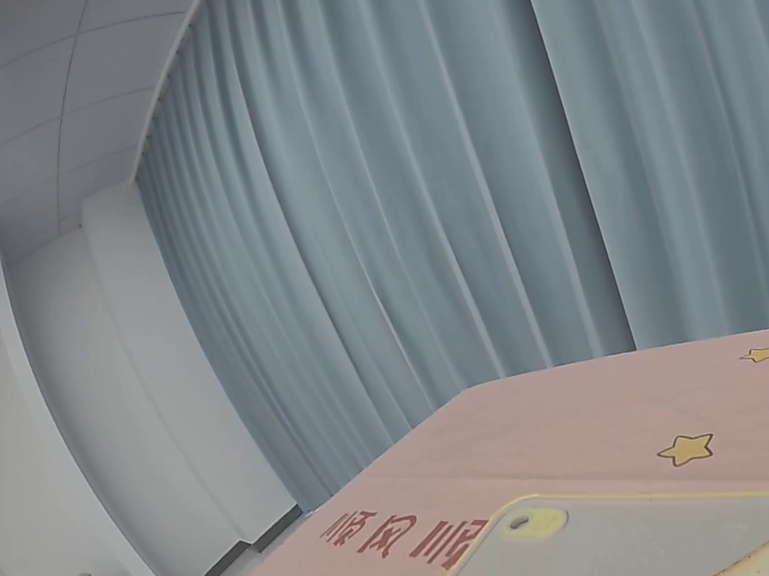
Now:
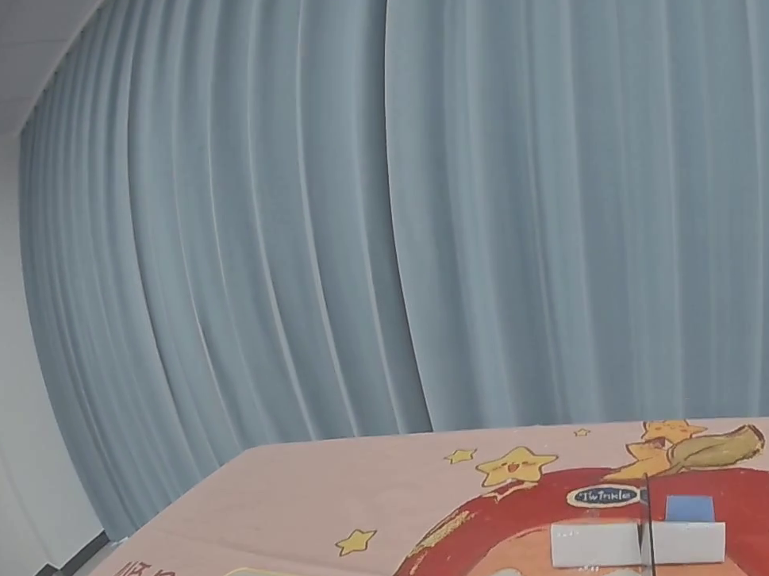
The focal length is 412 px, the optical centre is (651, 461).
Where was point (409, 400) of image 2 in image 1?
[610, 336]
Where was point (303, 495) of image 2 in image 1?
[568, 415]
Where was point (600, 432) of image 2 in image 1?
out of view
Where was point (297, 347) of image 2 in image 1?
[483, 300]
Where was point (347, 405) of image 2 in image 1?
[543, 350]
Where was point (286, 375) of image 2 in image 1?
[473, 331]
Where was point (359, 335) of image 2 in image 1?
[550, 276]
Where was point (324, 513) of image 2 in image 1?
[615, 427]
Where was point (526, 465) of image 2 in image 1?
out of view
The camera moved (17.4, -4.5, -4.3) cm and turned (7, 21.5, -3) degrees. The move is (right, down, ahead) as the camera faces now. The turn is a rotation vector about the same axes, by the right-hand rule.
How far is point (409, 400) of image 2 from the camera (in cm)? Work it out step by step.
Same point in image 1: (610, 336)
Lens distortion: too large to triangulate
Depth by eye ≈ 96.0 cm
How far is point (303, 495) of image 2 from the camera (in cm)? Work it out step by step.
Same point in image 1: (568, 415)
Lens distortion: too large to triangulate
Depth by eye ≈ 37.1 cm
